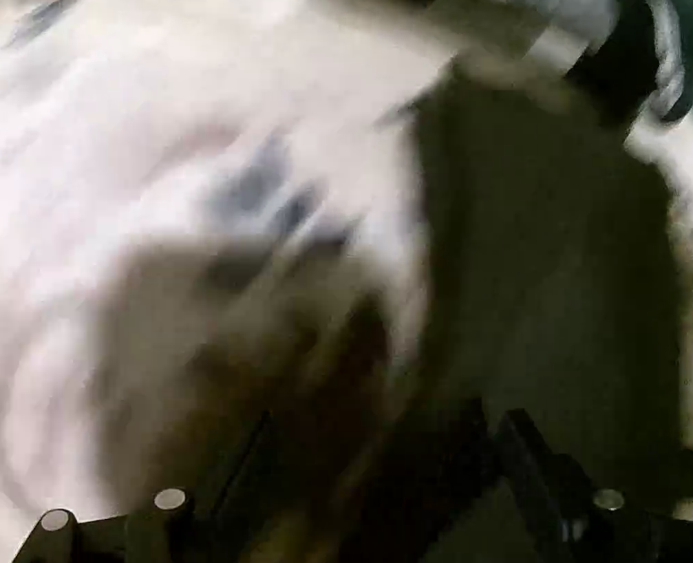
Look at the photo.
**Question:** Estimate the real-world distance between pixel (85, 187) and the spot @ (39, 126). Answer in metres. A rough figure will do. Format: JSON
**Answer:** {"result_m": 0.05}

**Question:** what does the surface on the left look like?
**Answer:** It's pale, whitish-pink and looks like rumpled fabric, with some dark bluish-grey patches.

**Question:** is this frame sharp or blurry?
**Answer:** It's quite blurry, with smeared detail across most of the view.

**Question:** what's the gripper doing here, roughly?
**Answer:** Possibly handling cloth, but it's unclear

